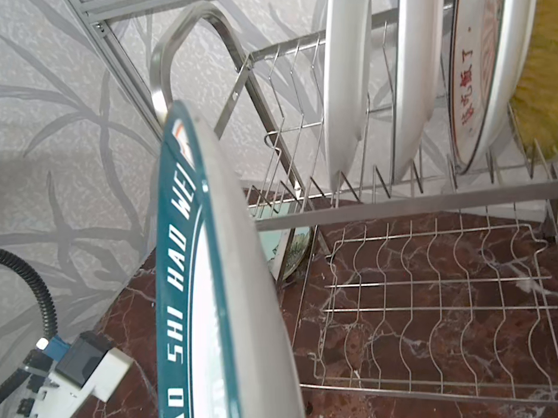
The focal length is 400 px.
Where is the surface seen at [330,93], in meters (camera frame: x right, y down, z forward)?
(0.031, -0.065, 0.241)

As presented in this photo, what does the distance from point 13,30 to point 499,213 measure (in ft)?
2.71

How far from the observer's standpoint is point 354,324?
1.852ft

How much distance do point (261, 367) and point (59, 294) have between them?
844 millimetres

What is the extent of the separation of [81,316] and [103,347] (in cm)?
58.8

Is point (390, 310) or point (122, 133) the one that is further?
point (122, 133)

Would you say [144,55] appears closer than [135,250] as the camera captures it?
Yes

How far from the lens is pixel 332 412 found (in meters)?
0.50

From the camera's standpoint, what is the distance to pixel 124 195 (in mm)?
881

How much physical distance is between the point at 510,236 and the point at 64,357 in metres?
0.56

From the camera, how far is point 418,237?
620 millimetres

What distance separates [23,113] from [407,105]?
0.72 meters

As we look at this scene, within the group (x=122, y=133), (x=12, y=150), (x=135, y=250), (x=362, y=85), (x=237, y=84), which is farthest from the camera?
(x=135, y=250)

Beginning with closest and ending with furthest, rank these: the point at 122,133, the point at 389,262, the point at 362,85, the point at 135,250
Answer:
1. the point at 362,85
2. the point at 389,262
3. the point at 122,133
4. the point at 135,250

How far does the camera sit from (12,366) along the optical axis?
74.0 centimetres

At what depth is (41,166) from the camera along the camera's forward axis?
74.5cm

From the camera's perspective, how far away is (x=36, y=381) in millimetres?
316

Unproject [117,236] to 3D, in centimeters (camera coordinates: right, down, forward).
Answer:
(-34.7, 5.6, 87.8)

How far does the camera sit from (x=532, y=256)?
0.53m

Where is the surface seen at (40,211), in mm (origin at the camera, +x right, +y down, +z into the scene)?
(-435, 6, 751)

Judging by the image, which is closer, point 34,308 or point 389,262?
point 389,262

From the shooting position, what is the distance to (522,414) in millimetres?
420

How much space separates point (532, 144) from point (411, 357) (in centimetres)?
31.8
